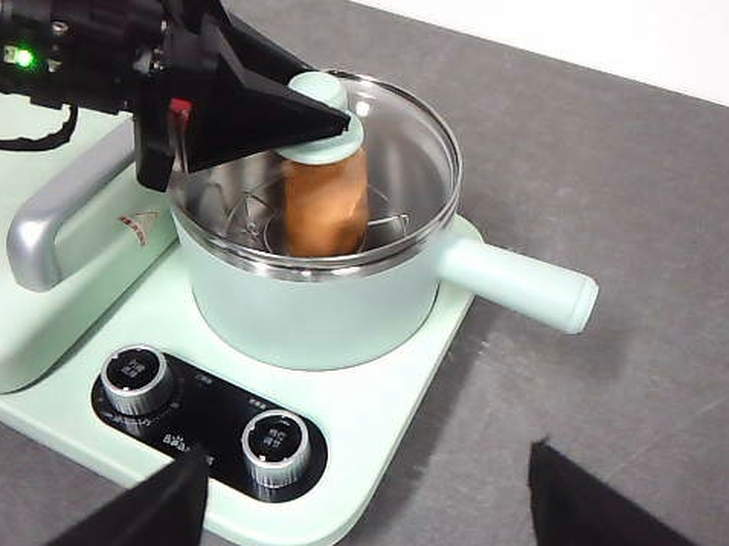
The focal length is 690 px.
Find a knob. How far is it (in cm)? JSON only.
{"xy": [275, 443], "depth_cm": 33.6}
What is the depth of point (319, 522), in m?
0.332
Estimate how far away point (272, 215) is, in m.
0.416
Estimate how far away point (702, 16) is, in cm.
62.7
